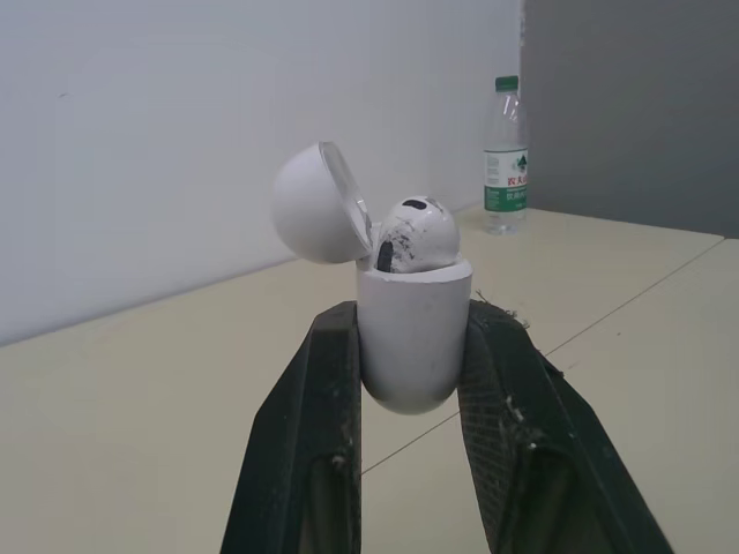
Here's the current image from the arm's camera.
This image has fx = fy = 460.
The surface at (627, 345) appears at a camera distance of 15.0 in.
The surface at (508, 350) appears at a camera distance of 2.8 in.
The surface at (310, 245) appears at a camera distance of 3.0 in.
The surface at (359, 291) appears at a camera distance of 3.2 in.
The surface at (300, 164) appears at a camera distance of 2.9 in.
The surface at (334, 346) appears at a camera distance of 2.9 in.
